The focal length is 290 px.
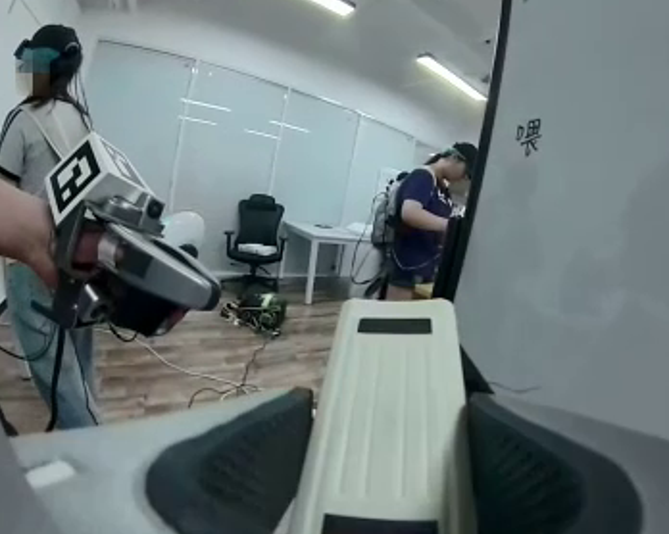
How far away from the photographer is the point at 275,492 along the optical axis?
75 mm

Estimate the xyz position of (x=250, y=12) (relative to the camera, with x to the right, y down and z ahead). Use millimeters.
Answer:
(-1181, -3119, 2897)

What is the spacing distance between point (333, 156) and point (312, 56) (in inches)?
55.64

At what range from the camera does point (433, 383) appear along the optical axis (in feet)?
0.306

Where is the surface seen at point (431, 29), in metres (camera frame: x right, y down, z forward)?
(1.202, -3.254, 3.091)

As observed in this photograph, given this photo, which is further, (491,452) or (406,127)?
(406,127)

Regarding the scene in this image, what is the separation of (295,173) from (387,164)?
1.524 m

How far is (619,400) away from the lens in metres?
0.188

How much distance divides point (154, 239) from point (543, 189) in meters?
0.434

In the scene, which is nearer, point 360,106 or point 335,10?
point 335,10

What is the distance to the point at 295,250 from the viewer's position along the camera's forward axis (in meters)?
3.891

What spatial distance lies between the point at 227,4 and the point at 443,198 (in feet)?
11.750

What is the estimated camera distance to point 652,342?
166 millimetres

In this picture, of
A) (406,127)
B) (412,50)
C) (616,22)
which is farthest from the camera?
(406,127)

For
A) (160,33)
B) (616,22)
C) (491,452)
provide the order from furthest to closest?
(160,33), (616,22), (491,452)

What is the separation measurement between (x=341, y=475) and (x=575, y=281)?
31.0cm

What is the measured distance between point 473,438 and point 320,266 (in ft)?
12.820

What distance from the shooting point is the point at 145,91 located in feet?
9.118

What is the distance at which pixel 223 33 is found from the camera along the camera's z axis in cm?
289.8

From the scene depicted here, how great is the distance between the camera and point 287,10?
9.974 feet

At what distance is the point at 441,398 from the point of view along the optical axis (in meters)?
0.090

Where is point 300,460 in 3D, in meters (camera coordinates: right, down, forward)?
(-0.013, 0.063, 0.087)
